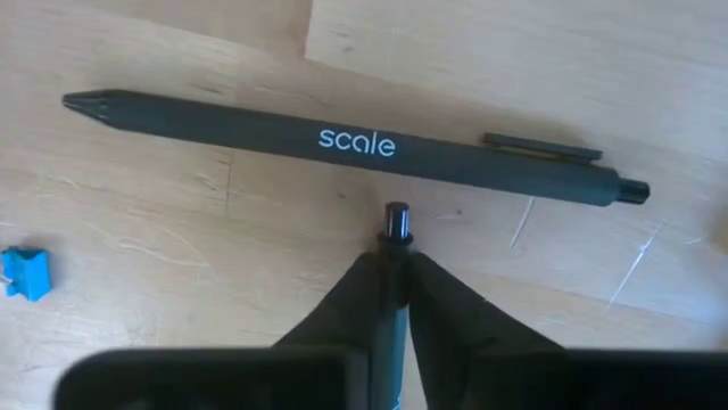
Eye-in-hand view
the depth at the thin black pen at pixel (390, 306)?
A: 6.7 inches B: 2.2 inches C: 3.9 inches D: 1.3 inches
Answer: C
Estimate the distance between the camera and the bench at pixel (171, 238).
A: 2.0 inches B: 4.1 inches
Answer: B
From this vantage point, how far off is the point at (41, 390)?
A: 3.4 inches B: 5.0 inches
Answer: B
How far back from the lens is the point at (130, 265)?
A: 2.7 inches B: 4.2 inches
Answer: B
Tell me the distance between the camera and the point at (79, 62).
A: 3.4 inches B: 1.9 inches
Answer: A
